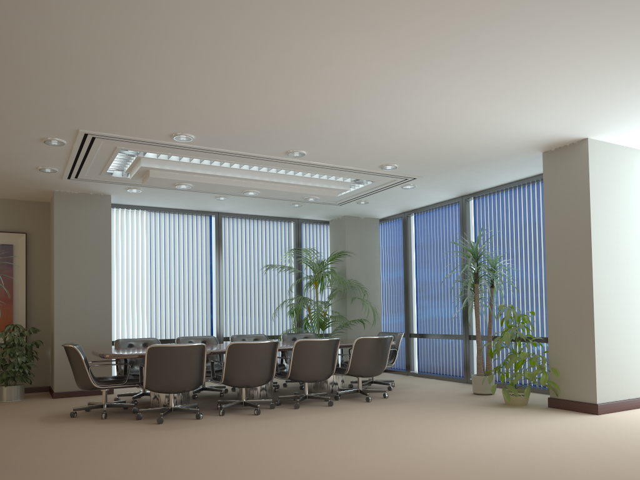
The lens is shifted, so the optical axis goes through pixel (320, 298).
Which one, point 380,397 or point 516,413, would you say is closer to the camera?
point 516,413

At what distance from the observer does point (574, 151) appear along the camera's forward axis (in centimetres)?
624

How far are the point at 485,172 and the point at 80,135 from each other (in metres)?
5.05

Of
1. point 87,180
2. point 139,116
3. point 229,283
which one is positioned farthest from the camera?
point 229,283

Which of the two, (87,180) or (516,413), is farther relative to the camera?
(87,180)

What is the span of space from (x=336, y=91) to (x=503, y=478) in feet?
10.9

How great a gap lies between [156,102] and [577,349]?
5.09m

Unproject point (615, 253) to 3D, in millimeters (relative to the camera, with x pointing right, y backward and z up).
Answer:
(3358, -6254, 513)

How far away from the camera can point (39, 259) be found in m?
8.79

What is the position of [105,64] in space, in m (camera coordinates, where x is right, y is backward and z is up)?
(-1.61, -4.13, 1.76)

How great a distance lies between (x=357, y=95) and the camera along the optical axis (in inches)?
189

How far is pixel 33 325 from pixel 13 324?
278 millimetres

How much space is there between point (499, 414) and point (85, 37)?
5293 millimetres

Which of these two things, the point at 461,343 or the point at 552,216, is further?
the point at 461,343

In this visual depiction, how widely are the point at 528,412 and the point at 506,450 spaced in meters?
1.93

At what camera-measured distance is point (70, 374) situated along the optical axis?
26.6 feet

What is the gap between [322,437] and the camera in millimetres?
5094

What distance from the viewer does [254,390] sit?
288 inches

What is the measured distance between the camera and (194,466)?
418 cm

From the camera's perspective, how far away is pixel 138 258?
937cm

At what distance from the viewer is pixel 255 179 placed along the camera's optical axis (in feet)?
23.8

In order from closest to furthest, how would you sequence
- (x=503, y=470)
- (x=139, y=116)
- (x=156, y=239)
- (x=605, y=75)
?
(x=503, y=470) → (x=605, y=75) → (x=139, y=116) → (x=156, y=239)

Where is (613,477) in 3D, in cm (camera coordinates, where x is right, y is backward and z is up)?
(198, -371, -121)
